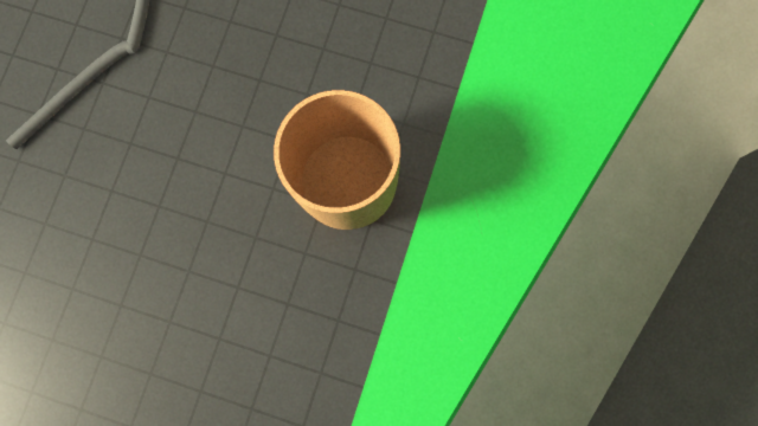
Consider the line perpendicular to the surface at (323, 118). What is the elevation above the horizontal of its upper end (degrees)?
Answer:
1 deg
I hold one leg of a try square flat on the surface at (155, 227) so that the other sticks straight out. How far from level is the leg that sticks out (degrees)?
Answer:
90 deg
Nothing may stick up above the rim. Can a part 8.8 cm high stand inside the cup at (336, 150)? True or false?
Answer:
False
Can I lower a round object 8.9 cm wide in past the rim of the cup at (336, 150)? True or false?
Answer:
False
